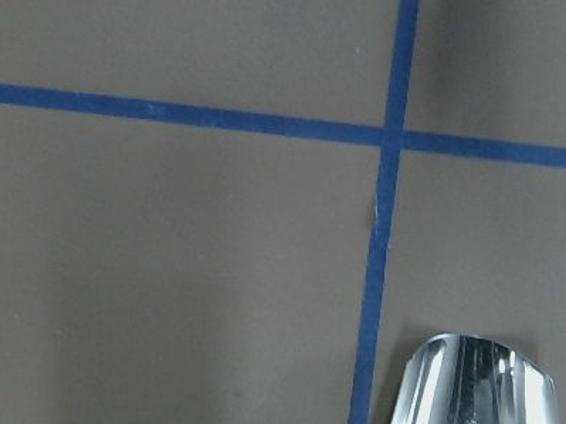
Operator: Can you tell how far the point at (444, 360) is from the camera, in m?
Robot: roughly 0.320 m
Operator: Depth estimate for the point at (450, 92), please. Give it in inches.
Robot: roughly 13.1 in
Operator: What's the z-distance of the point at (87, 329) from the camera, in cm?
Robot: roughly 33.1 cm
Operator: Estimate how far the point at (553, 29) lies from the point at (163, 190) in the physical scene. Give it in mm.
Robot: roughly 212 mm
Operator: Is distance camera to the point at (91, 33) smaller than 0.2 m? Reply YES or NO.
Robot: NO
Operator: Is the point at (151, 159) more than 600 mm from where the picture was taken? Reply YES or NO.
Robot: NO
